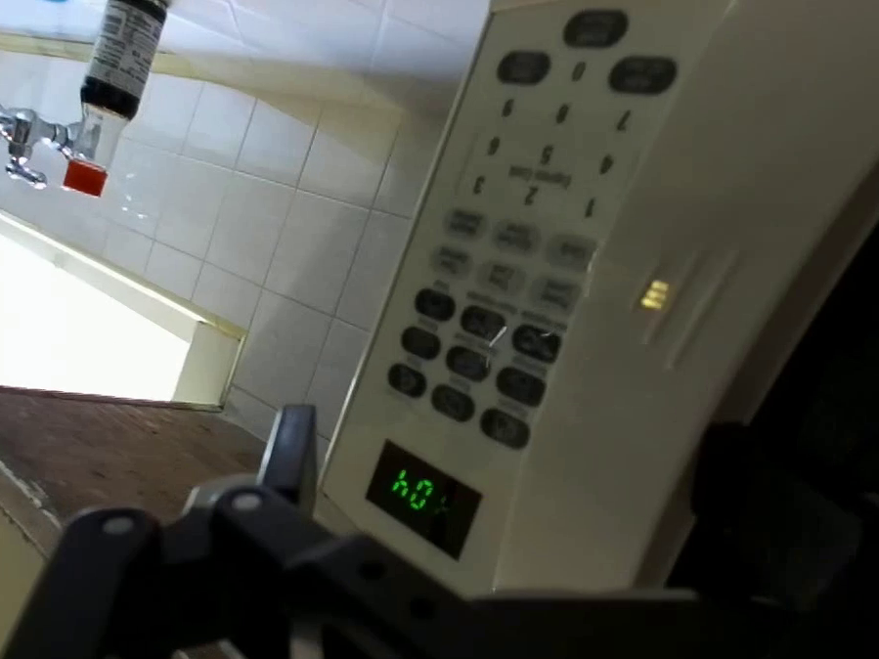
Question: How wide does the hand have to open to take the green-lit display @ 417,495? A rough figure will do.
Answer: Approx. 2 cm.

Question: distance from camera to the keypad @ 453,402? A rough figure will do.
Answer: Approx. 20 cm.

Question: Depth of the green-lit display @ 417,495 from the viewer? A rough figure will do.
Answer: Approx. 21 cm.

